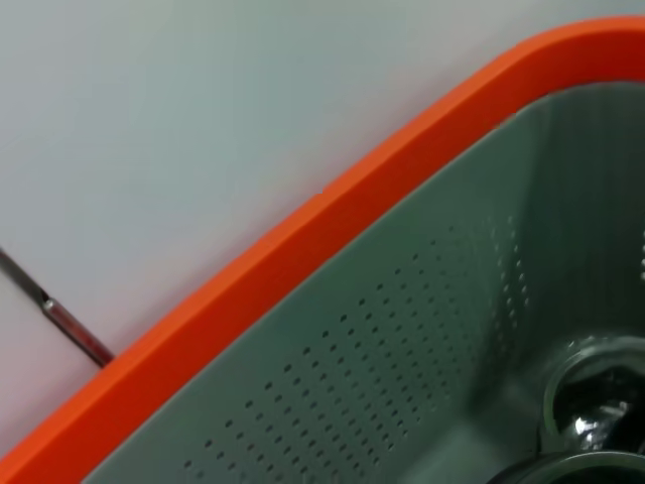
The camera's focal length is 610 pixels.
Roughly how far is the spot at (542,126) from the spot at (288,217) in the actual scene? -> 11.6 cm
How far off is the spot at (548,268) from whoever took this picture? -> 30.6 cm
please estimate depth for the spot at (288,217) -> 21.6 cm
